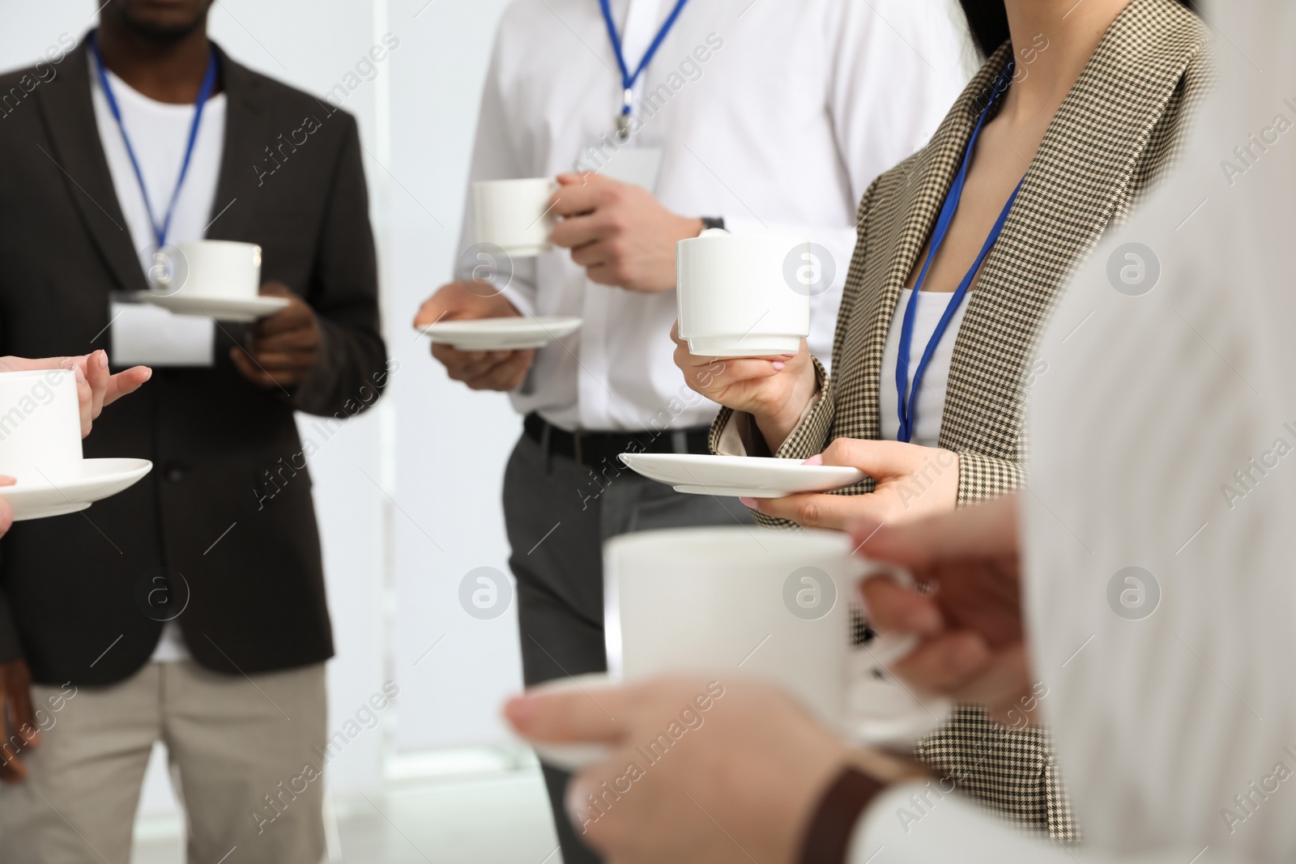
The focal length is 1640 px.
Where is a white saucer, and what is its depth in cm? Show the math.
Location: (738, 474)
Edge pixels: (621, 459), (859, 479)
Span in the image = √((859 - 621)² + (479 - 459)²) = 239 px
Physical span ≈ 12.7 cm
Depth = focal length × physical span / span in the image = 1640 × 12.7 / 239 = 87.1 cm
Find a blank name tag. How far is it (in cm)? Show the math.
Location: (159, 337)
Edge pixels: (110, 328), (215, 345)
Span in the image = √((215 - 110)² + (345 - 328)²) = 106 px
Physical span ≈ 8.8 cm
Depth = focal length × physical span / span in the image = 1640 × 8.8 / 106 = 136.2 cm
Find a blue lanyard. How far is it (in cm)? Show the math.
Location: (958, 294)
Edge pixels: (896, 436), (1012, 64)
Span in the image = √((1012 - 896)² + (436 - 64)²) = 390 px
Physical span ≈ 24.0 cm
Depth = focal length × physical span / span in the image = 1640 × 24.0 / 390 = 100.9 cm
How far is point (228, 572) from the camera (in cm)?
139.3
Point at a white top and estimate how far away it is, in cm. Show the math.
Location: (159, 174)
Edge pixels: (153, 101), (185, 656)
Span in the image = √((185 - 153)² + (656 - 101)²) = 556 px
Physical span ≈ 49.4 cm
Depth = focal length × physical span / span in the image = 1640 × 49.4 / 556 = 145.7 cm
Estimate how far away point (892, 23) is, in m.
1.326
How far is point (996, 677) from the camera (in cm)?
69.2
